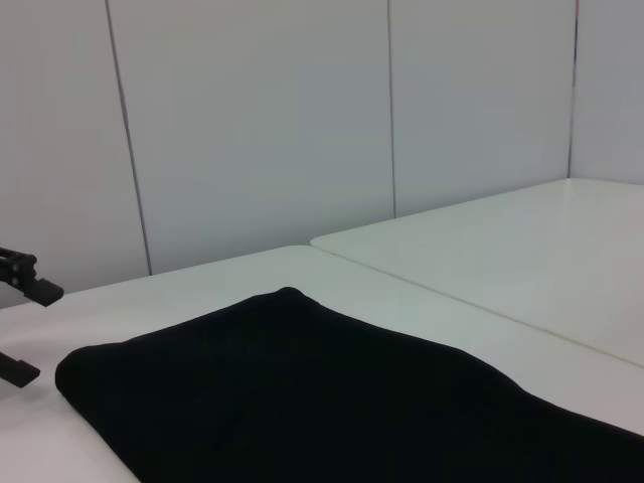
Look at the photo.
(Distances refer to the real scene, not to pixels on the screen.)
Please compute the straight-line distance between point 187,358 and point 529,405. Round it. 27 centimetres
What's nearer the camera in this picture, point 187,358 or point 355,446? Point 355,446
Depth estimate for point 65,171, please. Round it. 72 centimetres
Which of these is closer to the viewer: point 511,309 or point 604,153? Point 511,309
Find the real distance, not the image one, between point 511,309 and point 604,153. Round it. 64 centimetres
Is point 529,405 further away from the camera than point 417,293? No
